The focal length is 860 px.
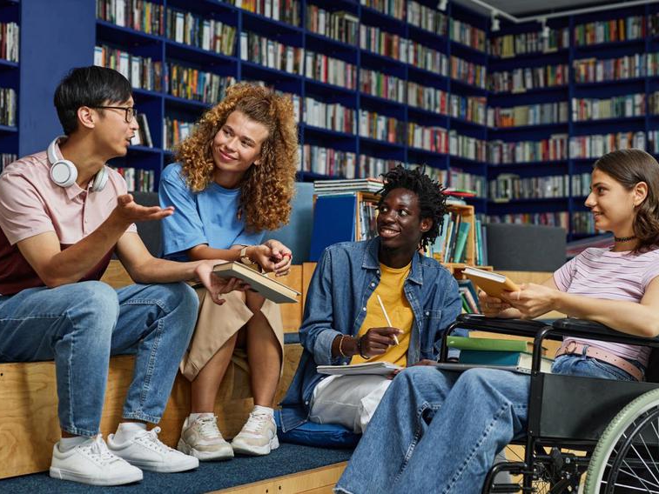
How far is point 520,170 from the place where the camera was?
28.3 ft

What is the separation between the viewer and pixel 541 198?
8.33 m

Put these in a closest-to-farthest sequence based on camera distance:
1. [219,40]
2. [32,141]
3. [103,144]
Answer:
[103,144] < [32,141] < [219,40]

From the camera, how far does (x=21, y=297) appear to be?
6.03 ft

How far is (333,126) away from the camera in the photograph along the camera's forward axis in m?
6.85

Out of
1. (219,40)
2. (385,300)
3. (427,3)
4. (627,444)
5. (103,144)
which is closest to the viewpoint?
(627,444)

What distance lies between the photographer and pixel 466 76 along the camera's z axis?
8311 millimetres

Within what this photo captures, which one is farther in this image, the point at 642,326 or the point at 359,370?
the point at 359,370

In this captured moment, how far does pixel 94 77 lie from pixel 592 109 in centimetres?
681

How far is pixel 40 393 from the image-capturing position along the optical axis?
6.28ft

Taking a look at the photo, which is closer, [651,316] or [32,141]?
[651,316]

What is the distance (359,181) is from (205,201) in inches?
43.1

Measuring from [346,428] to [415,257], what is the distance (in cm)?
51

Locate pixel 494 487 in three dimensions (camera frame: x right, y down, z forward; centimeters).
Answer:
(30, 44, 159)

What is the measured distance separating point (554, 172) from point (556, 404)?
23.1 feet

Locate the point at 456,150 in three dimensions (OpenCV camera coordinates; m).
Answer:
(1.20, -0.91, 8.13)

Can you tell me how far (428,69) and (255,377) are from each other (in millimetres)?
5974

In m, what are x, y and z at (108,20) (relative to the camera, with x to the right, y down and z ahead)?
(-1.34, -1.37, 5.22)

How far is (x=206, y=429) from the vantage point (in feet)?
6.85

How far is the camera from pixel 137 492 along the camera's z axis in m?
1.71

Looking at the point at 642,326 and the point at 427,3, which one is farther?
the point at 427,3

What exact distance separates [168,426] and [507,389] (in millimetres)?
937

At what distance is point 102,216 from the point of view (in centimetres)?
200
